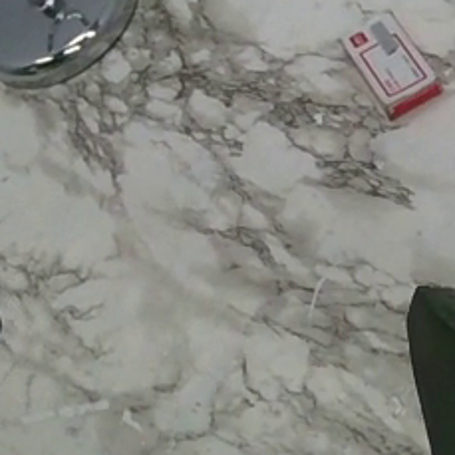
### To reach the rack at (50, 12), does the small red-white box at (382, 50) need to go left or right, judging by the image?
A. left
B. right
A

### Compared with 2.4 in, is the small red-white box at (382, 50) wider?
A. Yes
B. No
B

